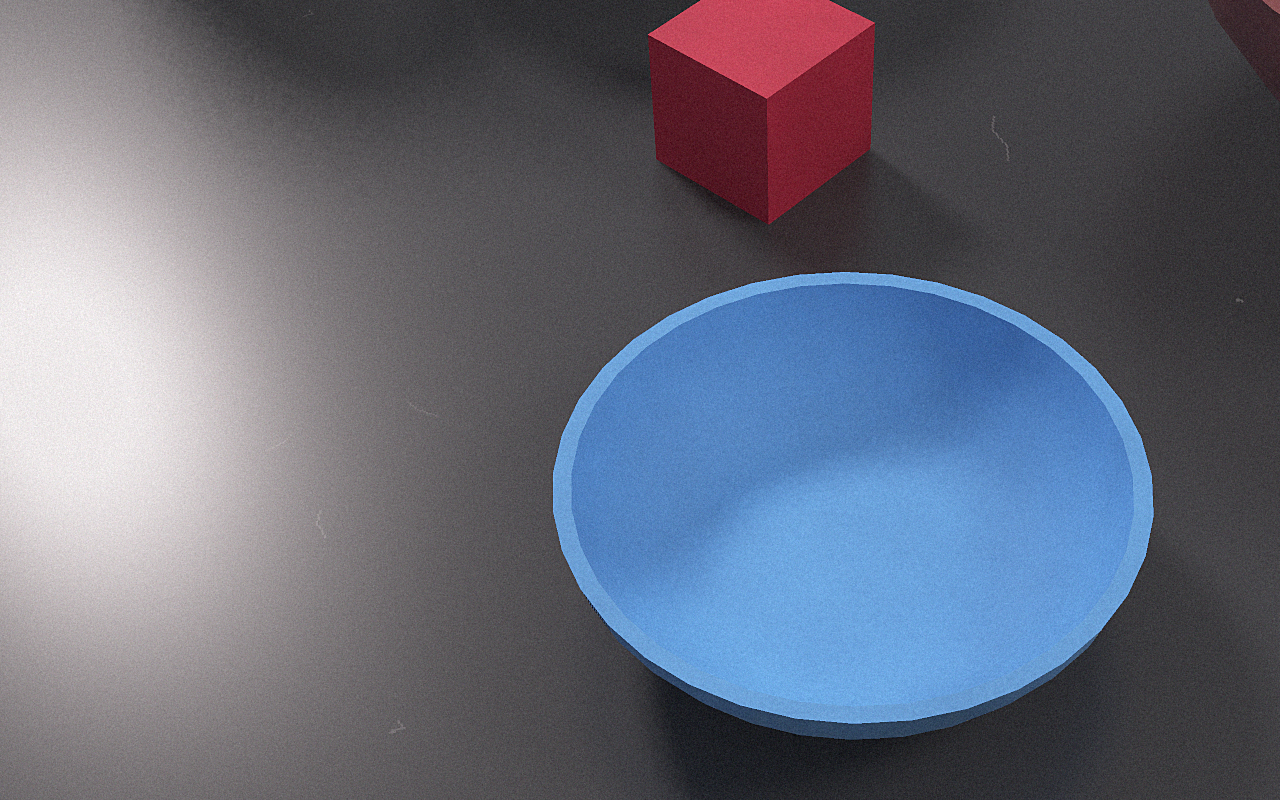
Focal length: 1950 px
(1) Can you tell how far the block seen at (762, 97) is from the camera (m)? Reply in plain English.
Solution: It's roughly 0.374 metres from the lens.
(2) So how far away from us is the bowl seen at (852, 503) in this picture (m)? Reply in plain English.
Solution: About 0.339 metres from the camera.
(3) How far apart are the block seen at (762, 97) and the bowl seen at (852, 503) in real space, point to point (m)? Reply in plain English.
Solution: Looks like 0.085 metres.
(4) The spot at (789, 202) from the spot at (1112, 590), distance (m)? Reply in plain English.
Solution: It comes to 0.130 metres.
